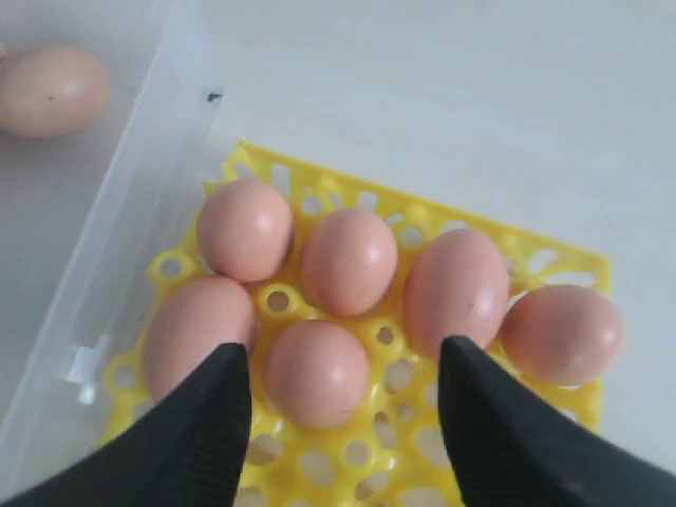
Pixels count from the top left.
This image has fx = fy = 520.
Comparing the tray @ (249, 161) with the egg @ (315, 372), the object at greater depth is the tray.
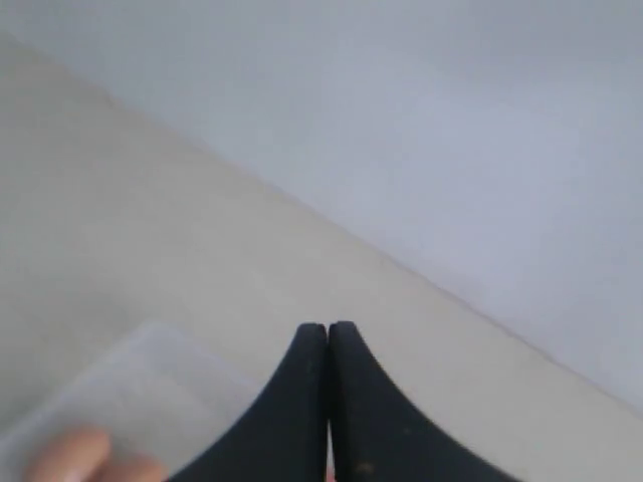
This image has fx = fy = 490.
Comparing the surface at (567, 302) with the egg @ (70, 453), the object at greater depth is the surface at (567, 302).
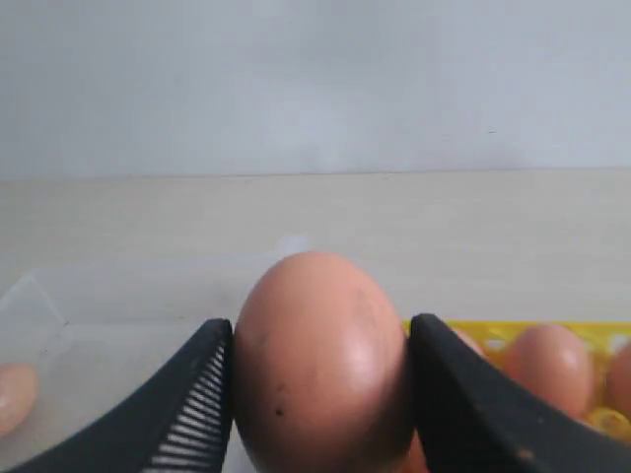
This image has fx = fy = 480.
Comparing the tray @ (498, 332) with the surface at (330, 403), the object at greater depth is the tray @ (498, 332).
